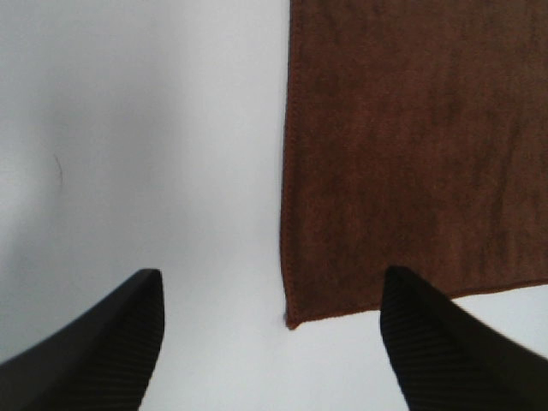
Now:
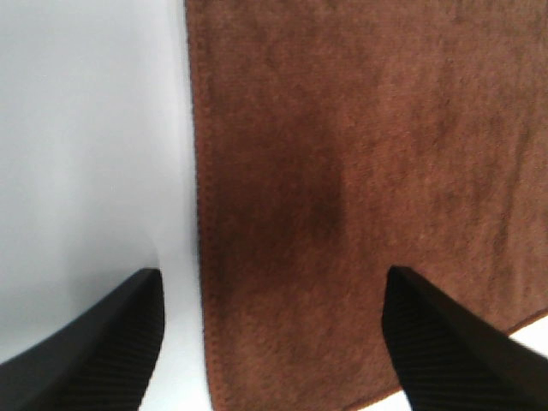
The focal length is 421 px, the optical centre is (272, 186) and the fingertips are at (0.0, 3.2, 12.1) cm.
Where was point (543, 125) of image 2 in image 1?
[530, 125]
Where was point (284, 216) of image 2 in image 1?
[339, 145]
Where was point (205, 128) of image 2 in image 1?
[295, 75]
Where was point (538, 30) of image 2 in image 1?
[524, 54]
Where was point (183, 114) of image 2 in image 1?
[283, 64]
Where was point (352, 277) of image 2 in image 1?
[382, 203]
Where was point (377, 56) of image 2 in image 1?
[405, 51]
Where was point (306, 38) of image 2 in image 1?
[360, 31]
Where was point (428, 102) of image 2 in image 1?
[440, 89]
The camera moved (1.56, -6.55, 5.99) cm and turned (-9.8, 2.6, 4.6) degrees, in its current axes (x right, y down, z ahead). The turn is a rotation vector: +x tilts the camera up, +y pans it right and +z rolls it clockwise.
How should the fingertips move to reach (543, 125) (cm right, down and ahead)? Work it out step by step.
Match in image 1: (530, 125)
Lens distortion: small
Without the rotation = (530, 125) rotated by (9.8, -2.6, -4.6) degrees = (506, 31)
Disparity in y = 31 - 125 = -94 px
Pixels from centre = 31 - 186 = -155 px
Depth = (focal length * move down - pixels from centre * move ahead) / disparity = (421 * (-6.55) - (-155) * 5.99) / (-94) = (-2757.55 - (-928.45)) / (-94) = -1829.1 / (-94) = 19.5 cm
Right of the camera: about 12.4 cm
Down from the camera: about -2.8 cm
Offset = (right, down, depth) - fingertips = (12.4, -2.8, 19.5) - (0.0, 3.2, 12.1) = (12.4, -6.0, 7.4) cm
Between the fingers? no
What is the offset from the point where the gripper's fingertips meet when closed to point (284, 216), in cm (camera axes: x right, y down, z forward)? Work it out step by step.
Match in image 1: (339, 145)
Lens distortion: small
Without the rotation = (339, 145) rotated by (9.8, -2.6, -4.6) degrees = (315, 66)
Disparity in y = 66 - 216 = -150 px
Pixels from centre = 66 - 186 = -120 px
Depth = (focal length * move down - pixels from centre * move ahead) / disparity = (421 * (-6.55) - (-120) * 5.99) / (-150) = (-2757.55 - (-718.8)) / (-150) = -2038.75 / (-150) = 13.6 cm
Right of the camera = (x - centre x) * depth / focal length = (284 - 272) * 13.6 / 421 = 0.4 cm
Down from the camera = (y - centre y) * depth / focal length = (216 - 186) * 13.6 / 421 = 1.0 cm
Offset = (right, down, depth) - fingertips = (0.4, 1.0, 13.6) - (0.0, 3.2, 12.1) = (0.4, -2.2, 1.5) cm
Between the fingers? no
